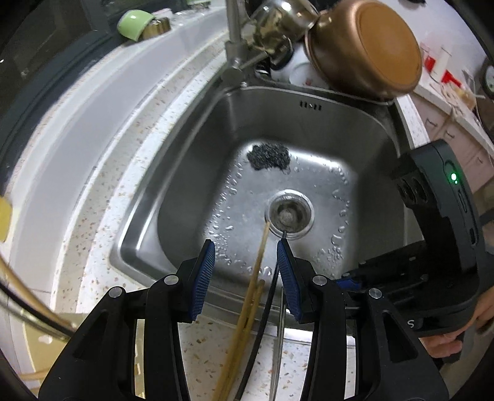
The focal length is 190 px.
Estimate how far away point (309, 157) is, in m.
0.456
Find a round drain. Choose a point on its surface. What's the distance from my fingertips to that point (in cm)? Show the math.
Where the fingertips would meet: pixel (242, 250), depth ≈ 13.1 cm
Round drain: pixel (289, 212), depth ≈ 42.9 cm
Forward = object depth - fingertip depth = 42.9 - 13.1 = 29.8 cm
Right of the fingertips ≈ 10.5 cm
Down from the fingertips ≈ -0.7 cm
Straight-line distance = √(forward² + right² + down²) = √(29.8² + 10.5² + (-0.7)²) = 31.6 cm
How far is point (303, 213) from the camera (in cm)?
42.0
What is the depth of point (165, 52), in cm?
25.6
